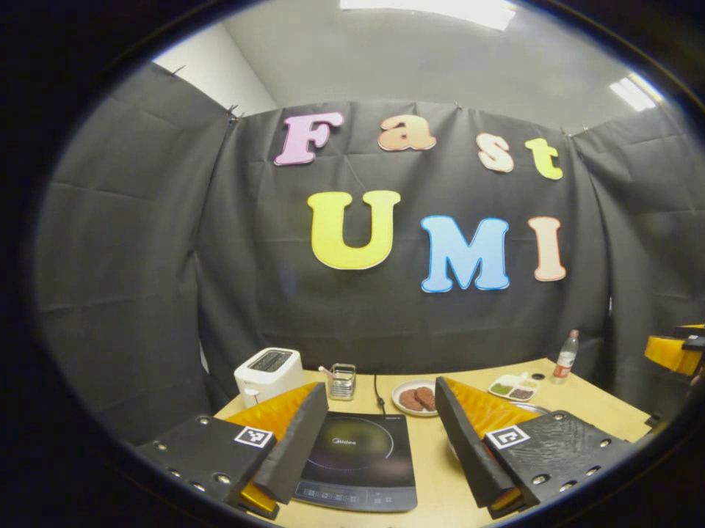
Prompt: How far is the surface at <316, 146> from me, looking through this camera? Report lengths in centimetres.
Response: Approximately 87.6 cm.

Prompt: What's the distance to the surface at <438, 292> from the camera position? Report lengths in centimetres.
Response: Approximately 80.6 cm.

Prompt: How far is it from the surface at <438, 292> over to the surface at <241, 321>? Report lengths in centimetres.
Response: Approximately 77.6 cm.

